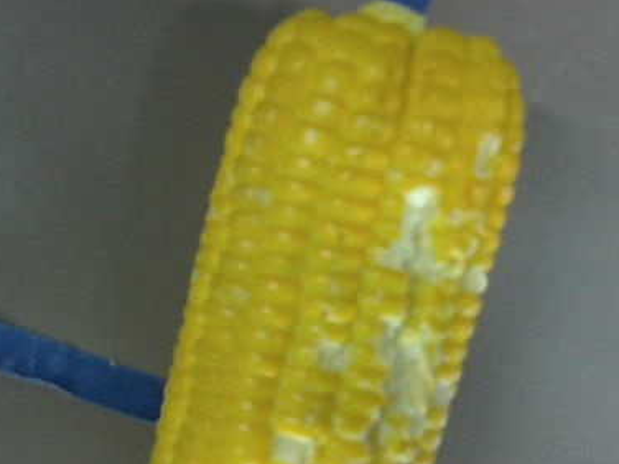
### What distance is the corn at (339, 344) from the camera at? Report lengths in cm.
Estimated at 12.5 centimeters.

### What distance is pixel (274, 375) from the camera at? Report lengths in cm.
Estimated at 12.7 centimeters.

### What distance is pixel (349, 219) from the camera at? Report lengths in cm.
Estimated at 12.3 centimeters.

